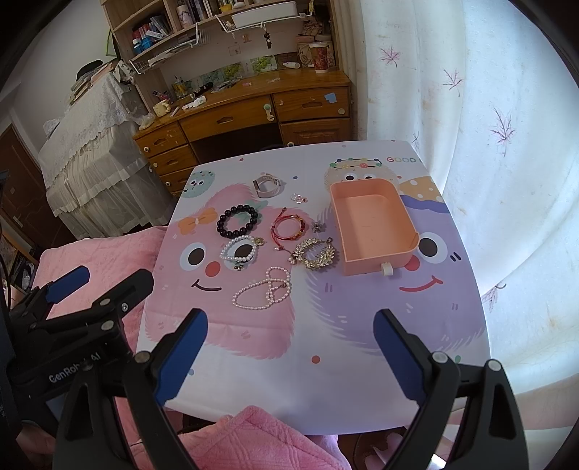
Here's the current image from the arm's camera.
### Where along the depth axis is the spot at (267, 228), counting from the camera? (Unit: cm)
I'd estimate 44.4 centimeters.

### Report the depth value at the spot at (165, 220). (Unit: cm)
Close to 142.2 centimeters.

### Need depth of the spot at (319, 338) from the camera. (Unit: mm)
315 millimeters from the camera.

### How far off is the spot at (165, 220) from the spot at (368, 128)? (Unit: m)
Roughly 1.429 meters.

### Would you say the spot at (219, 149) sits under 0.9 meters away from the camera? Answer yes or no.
No.

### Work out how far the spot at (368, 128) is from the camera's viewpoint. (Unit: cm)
61.8 centimeters from the camera.

